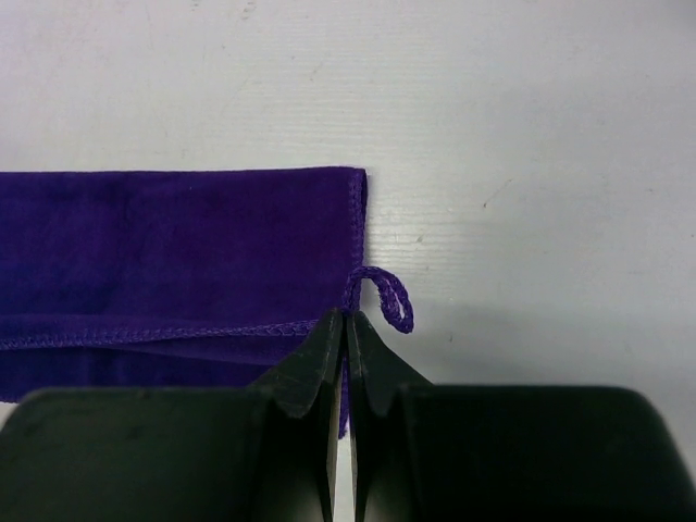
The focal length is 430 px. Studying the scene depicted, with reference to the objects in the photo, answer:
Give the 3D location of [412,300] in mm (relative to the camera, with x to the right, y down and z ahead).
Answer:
(34, 21, 215)

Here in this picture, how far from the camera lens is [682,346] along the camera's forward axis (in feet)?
0.620

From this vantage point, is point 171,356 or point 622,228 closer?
point 622,228

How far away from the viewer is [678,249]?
7.56 inches

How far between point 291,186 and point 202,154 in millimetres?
60

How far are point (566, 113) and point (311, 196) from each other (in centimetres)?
13.3

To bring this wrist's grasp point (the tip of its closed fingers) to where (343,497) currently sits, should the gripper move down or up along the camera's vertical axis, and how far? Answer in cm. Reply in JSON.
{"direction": "down", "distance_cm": 10.1}

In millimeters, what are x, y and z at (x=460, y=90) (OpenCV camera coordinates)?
(59, -87, 219)

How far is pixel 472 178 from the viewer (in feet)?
0.702

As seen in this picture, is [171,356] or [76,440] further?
[171,356]

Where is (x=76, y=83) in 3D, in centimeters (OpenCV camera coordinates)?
(-17.1, -11.2, 26.9)

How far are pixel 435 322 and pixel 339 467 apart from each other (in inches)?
3.46

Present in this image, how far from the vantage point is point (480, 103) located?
0.710ft

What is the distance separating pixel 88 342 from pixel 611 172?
0.929ft

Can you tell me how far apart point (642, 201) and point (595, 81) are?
63mm

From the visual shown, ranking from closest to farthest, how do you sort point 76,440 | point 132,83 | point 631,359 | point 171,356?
point 76,440, point 631,359, point 171,356, point 132,83

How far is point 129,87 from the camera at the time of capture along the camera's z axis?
260 millimetres

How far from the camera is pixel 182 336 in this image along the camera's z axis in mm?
226

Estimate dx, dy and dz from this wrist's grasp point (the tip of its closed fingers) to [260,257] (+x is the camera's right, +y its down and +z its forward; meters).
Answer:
(-0.043, -0.020, 0.082)

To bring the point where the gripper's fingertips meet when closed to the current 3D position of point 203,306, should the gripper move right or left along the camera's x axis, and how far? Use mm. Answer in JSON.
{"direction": "left", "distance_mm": 74}

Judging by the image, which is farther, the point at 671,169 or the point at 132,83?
the point at 132,83

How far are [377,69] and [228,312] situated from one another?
153mm

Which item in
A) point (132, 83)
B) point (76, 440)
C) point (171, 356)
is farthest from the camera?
point (132, 83)

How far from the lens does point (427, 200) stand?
218mm

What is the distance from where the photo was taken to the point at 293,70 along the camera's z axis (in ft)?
0.784

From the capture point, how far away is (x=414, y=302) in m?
0.215

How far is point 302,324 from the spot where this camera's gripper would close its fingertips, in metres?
0.075
